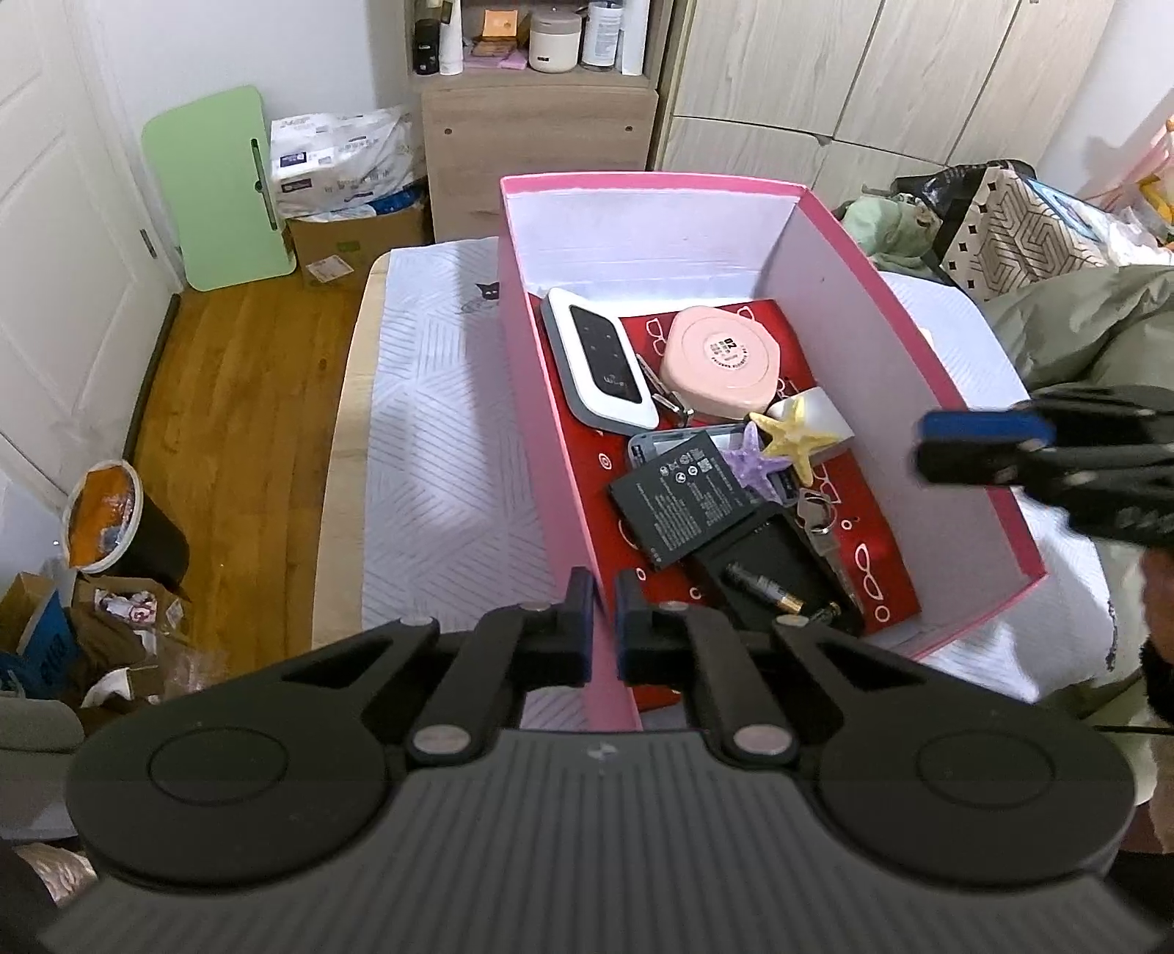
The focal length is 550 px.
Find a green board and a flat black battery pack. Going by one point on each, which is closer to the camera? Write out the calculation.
Green board: at (214, 183), depth ~ 105.2 cm
Flat black battery pack: at (683, 498), depth ~ 27.3 cm
Comparison: 27.3 < 105.2
Closer to the camera: flat black battery pack
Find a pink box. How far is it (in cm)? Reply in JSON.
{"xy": [843, 241], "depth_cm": 30.5}
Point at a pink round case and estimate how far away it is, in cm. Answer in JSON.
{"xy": [723, 359], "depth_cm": 32.8}
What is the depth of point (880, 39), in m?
0.765
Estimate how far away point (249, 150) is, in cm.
101.9
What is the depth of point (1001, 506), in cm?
21.4
